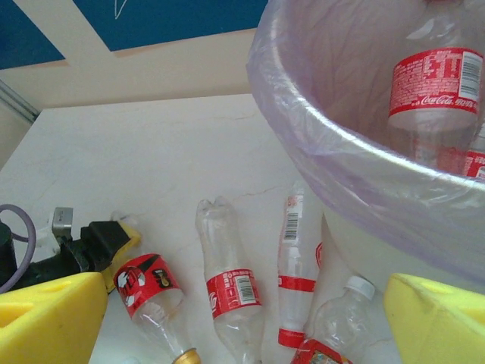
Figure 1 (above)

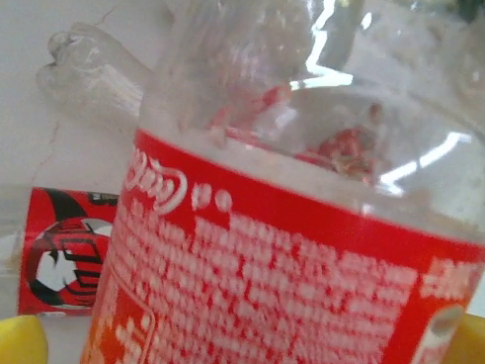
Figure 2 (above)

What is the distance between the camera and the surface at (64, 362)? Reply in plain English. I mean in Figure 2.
The camera is separated from the surface at (64, 362) by 0.223 m.
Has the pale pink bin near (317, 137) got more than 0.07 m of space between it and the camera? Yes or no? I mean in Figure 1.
yes
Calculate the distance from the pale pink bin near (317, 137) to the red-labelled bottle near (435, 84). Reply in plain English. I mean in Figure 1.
The distance of the pale pink bin near (317, 137) from the red-labelled bottle near (435, 84) is about 0.143 m.
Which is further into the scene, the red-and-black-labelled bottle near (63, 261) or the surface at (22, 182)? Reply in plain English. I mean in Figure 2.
Comparing how far the red-and-black-labelled bottle near (63, 261) and the surface at (22, 182) are from the camera, the farther is the surface at (22, 182).
